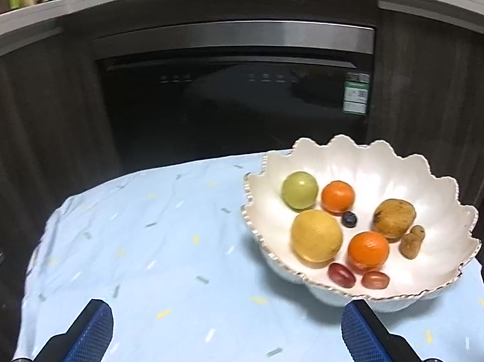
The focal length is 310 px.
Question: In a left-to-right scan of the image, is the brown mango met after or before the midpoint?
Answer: after

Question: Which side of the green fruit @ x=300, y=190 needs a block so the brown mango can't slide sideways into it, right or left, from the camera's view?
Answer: right

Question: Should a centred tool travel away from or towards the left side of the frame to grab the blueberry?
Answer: away from

